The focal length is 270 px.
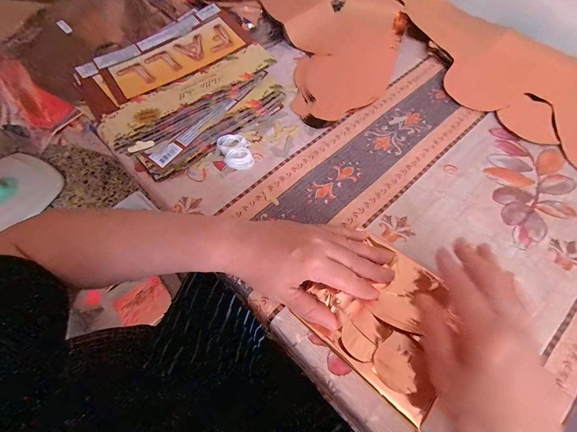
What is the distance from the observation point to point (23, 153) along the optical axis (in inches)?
41.49

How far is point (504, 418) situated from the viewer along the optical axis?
16.4cm

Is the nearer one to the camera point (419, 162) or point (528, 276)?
point (528, 276)

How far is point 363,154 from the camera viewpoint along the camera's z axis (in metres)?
0.343

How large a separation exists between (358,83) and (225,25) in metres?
0.217

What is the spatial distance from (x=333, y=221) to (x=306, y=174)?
7.0 cm

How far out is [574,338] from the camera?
245 millimetres

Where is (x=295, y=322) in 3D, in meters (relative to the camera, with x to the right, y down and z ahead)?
(0.007, 0.101, 0.257)

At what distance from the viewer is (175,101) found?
1.060ft

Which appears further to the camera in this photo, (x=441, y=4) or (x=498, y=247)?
(x=441, y=4)

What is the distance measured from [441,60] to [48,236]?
0.546 metres

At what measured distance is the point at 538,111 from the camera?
1.197 ft

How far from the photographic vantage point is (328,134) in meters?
0.359

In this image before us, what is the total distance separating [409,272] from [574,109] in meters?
0.340

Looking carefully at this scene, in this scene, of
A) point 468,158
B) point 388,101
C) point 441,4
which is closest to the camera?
point 468,158

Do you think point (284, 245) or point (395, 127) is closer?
point (284, 245)

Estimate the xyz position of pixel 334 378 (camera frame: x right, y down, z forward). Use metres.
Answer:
(0.040, 0.142, 0.237)

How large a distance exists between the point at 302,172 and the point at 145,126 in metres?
0.187

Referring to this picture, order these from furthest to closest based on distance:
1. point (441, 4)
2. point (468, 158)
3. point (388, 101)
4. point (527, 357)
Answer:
point (441, 4)
point (388, 101)
point (468, 158)
point (527, 357)

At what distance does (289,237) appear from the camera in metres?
0.249

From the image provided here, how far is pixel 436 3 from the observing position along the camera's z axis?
46.6 centimetres

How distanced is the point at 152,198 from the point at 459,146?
0.388m

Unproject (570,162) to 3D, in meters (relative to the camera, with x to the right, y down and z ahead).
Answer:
(0.343, -0.065, 0.332)
